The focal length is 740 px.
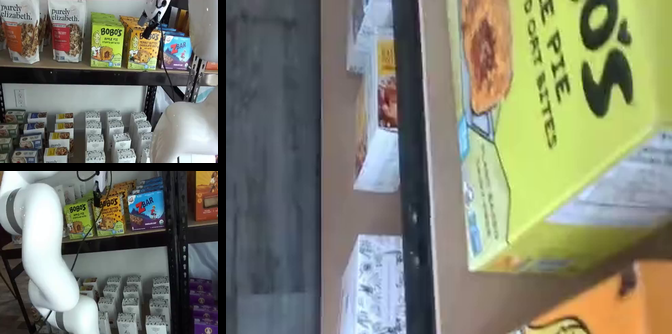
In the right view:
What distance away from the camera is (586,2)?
0.213 meters

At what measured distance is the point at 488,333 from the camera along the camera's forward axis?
302 millimetres

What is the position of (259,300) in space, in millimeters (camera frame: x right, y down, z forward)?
(-248, 175, 1000)

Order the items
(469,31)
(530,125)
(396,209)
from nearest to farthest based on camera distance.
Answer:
(530,125) → (469,31) → (396,209)

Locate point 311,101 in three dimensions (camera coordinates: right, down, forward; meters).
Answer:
(-0.204, -0.097, 1.127)

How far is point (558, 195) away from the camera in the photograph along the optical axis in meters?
0.229

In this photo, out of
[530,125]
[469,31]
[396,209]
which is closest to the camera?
[530,125]

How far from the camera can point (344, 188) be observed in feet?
3.299

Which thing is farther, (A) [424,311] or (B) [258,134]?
(B) [258,134]

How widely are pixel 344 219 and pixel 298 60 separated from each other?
0.295 meters

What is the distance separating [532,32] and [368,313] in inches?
21.95

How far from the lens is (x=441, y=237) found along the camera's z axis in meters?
0.315

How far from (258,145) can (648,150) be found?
3.108ft

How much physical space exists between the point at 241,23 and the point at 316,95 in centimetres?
15.9

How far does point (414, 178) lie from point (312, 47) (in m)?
0.848

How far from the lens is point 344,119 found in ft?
3.425

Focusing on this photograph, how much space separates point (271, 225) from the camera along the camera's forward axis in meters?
1.041

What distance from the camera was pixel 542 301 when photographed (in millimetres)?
312

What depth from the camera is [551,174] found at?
0.233 m

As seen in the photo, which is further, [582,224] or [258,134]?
[258,134]

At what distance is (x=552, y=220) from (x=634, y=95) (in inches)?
2.69

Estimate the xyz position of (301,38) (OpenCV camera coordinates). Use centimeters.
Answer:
(-22.6, -19.7, 116.5)

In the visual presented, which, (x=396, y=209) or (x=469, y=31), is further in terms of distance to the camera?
(x=396, y=209)
